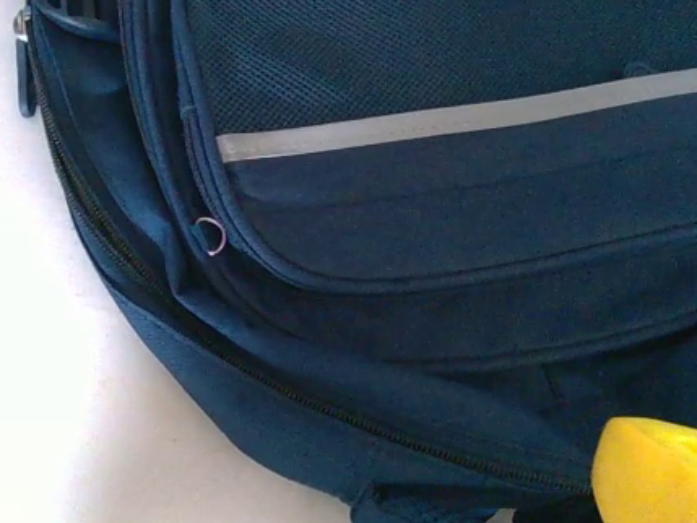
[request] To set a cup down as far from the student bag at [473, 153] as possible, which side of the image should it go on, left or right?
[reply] left
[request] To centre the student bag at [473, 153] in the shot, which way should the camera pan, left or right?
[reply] right
